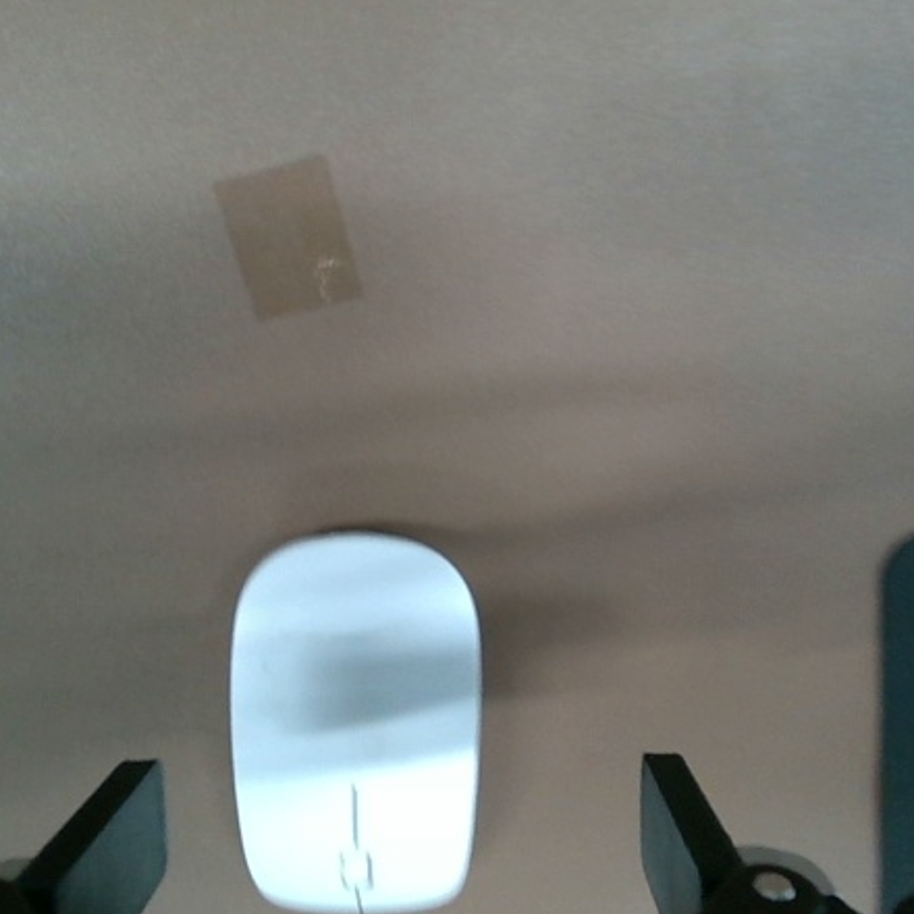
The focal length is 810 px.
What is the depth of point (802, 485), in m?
0.193
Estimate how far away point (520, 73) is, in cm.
16.0
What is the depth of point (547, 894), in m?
0.232
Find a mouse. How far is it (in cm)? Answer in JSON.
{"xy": [356, 647], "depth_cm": 18.9}
